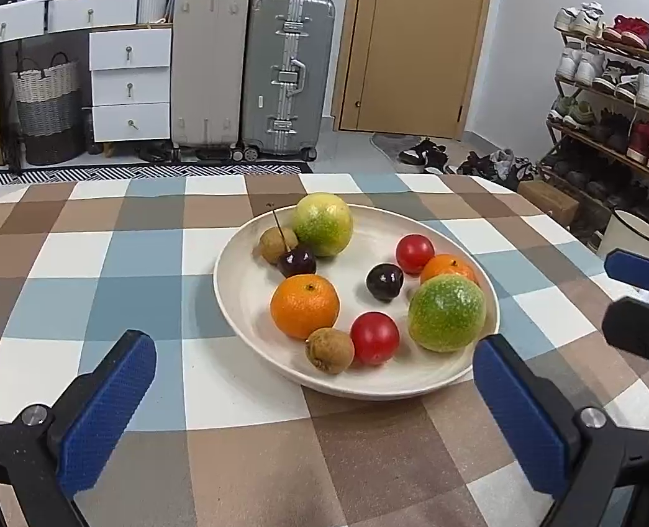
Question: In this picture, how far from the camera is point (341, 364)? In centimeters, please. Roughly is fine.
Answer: 26 centimeters

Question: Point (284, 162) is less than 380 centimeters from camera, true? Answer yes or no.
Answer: yes

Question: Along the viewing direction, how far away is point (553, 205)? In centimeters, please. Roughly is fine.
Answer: 161 centimeters

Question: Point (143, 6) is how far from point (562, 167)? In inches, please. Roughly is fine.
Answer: 90 inches

